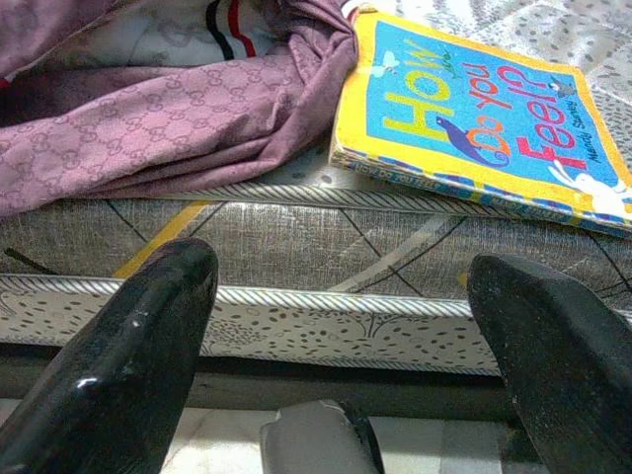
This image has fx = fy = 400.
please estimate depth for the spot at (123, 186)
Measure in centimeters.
Roughly 22.5 centimeters.
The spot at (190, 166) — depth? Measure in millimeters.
226 millimeters, roughly.
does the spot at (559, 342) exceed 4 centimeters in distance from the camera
yep
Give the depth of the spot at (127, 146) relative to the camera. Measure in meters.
It's roughly 0.215 meters from the lens.
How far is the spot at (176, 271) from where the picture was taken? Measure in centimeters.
It's roughly 7.7 centimeters from the lens.
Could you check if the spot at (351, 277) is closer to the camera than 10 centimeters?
nope
